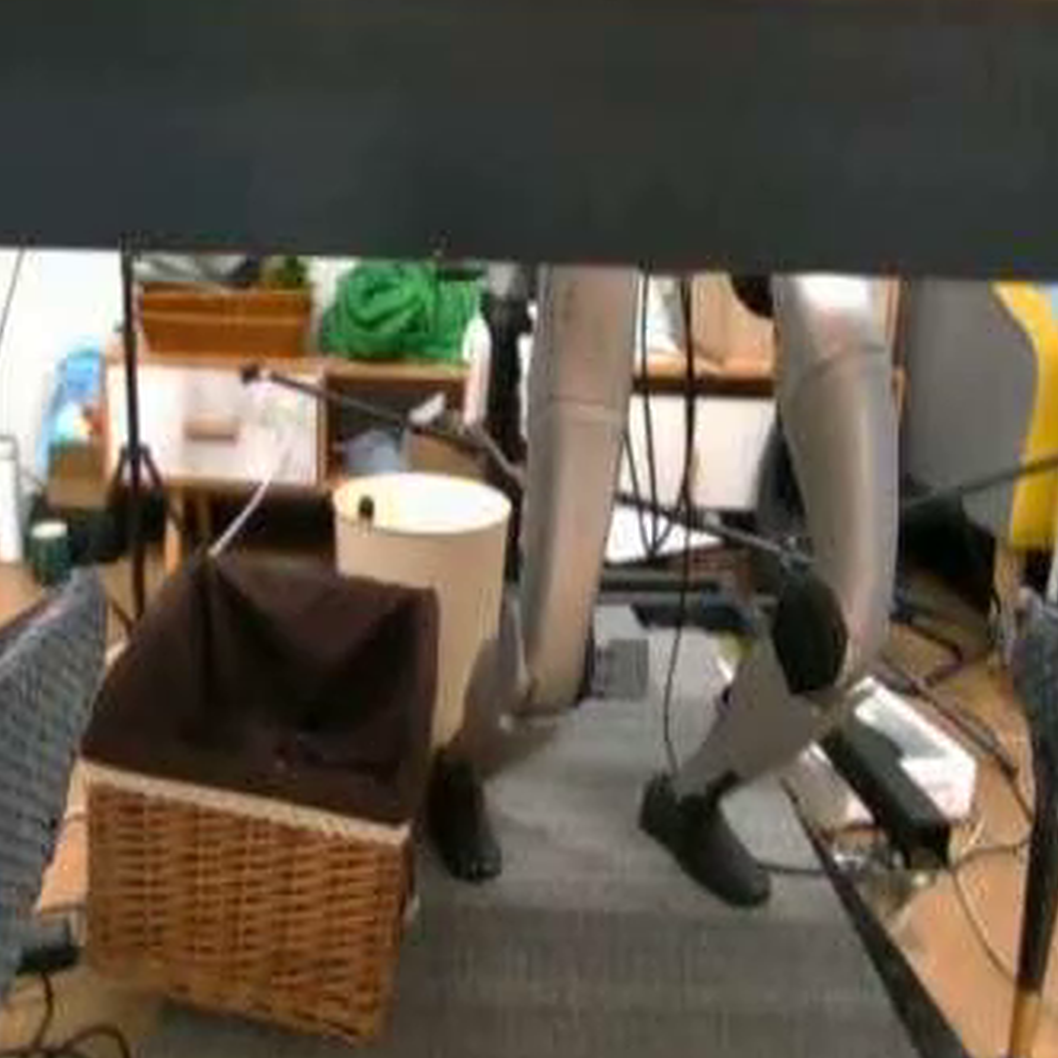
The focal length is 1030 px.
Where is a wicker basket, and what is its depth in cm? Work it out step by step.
Pixel: (247, 906)
Edge pixels: (91, 874), (398, 938)
Apparent size = sqrt((398 - 91)**2 + (938 - 874)**2) = 314 px
True size ~ 29.4 cm
Depth = focal length * true size / apparent size = 1030 * 29.4 / 314 = 96.4 cm
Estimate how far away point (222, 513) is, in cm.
238.6
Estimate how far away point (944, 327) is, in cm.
222.0
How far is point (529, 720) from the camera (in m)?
1.085
